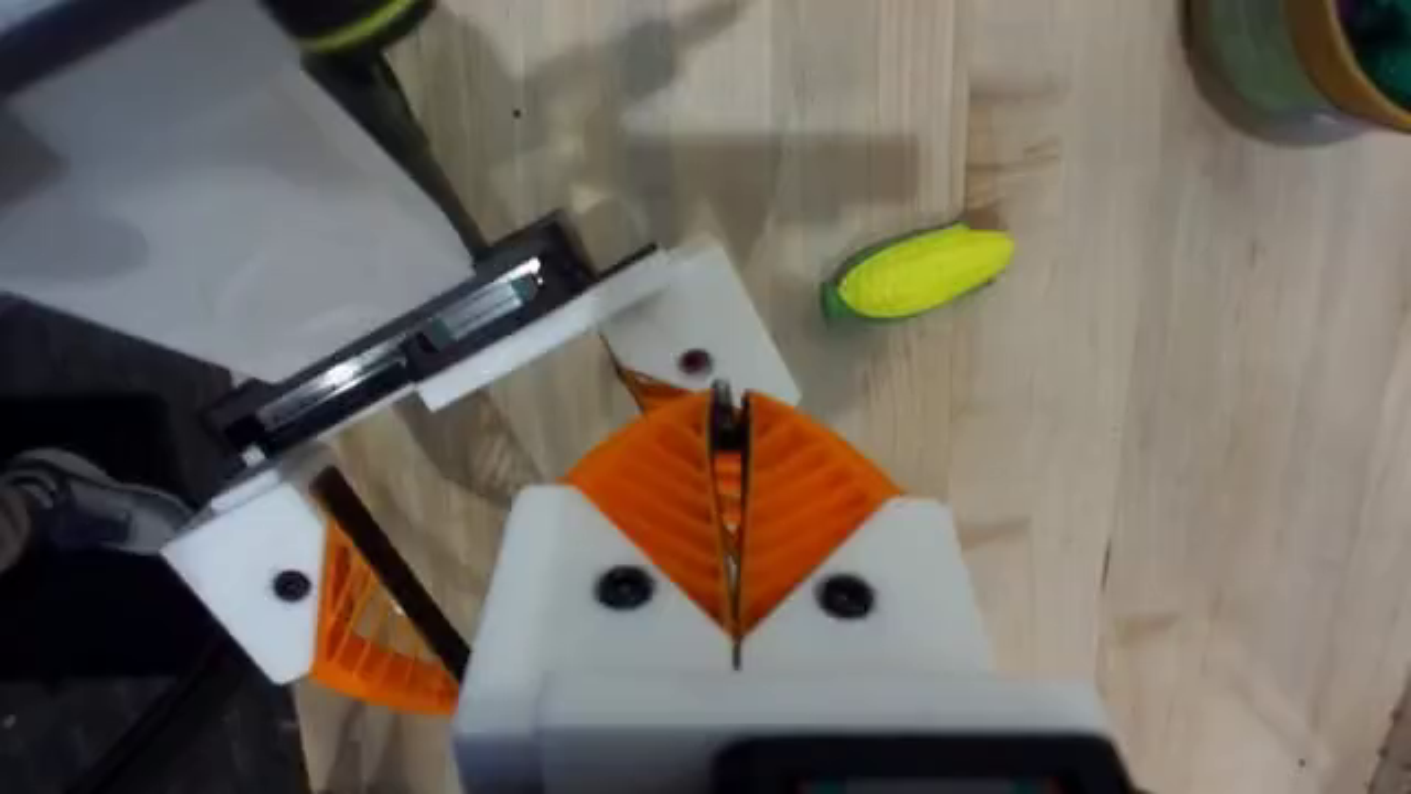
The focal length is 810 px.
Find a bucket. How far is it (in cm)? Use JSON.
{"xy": [1293, 54], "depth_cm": 30.6}
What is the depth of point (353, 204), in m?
0.156
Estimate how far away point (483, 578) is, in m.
0.429
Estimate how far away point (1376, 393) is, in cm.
42.1
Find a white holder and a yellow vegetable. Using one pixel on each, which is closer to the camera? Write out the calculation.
White holder: at (688, 334), depth ~ 22.2 cm
Yellow vegetable: at (922, 270), depth ~ 36.6 cm
Depths: 22.2 < 36.6
Closer: white holder
